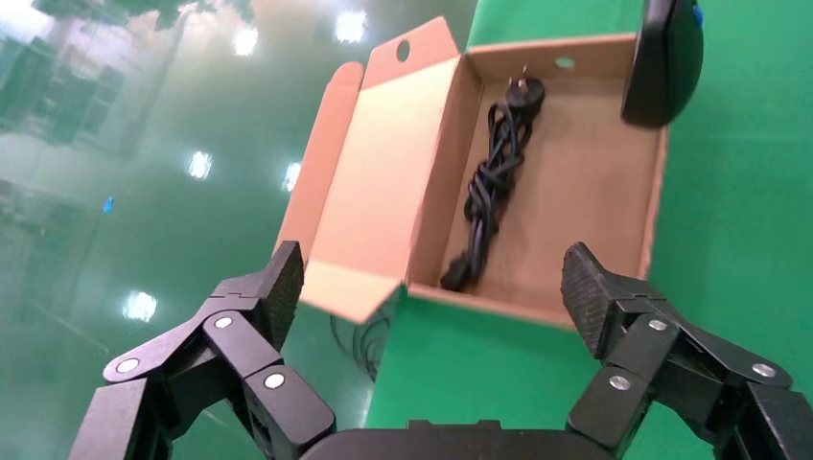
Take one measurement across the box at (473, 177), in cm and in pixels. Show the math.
Real size: about 23.7 cm
Edges: (462, 306), (485, 46)
Size in the image = sqrt((485 - 462)^2 + (306 - 46)^2) = 261 px
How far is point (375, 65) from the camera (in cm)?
49.3
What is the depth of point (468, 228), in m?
0.398
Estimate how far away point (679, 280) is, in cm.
31.6
